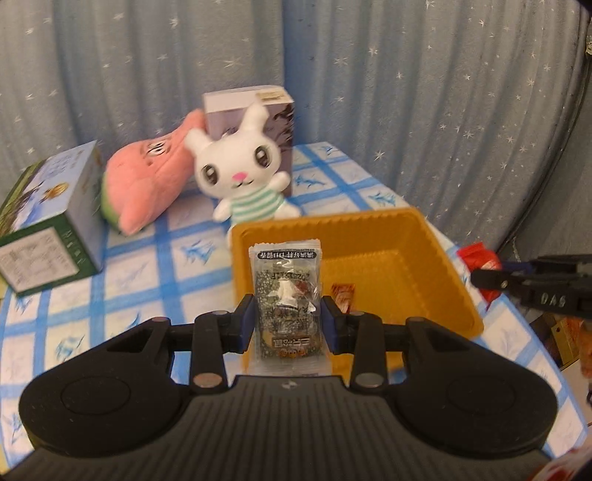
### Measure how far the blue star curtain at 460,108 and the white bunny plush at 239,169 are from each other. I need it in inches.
My estimate is 29.4 in.

